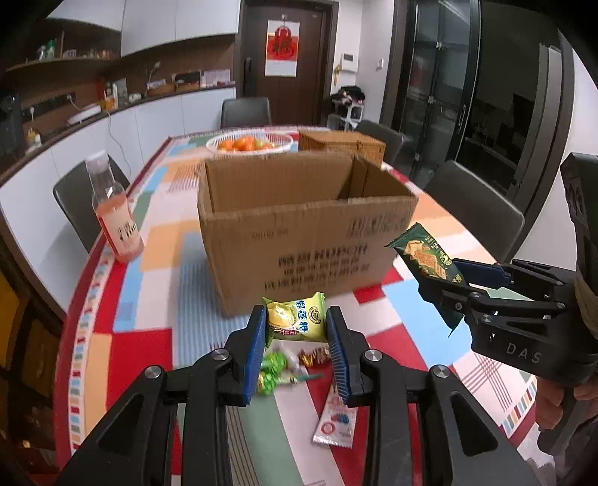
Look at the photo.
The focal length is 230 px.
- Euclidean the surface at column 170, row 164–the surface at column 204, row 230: 26.0 inches.
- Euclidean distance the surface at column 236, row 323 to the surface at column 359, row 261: 6.6 inches.
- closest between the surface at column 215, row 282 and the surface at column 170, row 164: The surface at column 215, row 282.
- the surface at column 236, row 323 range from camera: 10.6 inches.
